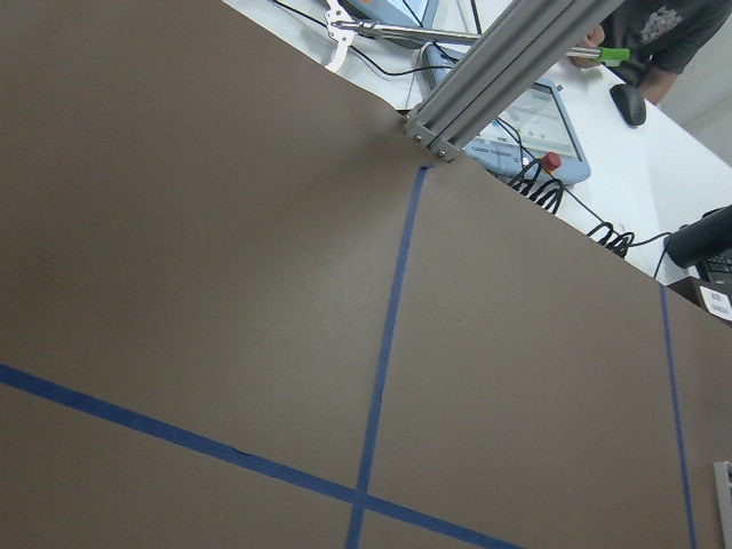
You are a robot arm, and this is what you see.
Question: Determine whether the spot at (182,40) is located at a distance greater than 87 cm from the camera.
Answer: no

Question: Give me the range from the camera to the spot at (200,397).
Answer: 36.4 cm

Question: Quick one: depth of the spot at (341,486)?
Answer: 38.8 cm

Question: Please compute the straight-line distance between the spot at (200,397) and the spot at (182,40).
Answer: 32.3 cm

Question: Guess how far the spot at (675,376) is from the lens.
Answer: 65.9 cm

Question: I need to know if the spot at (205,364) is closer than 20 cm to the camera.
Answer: no

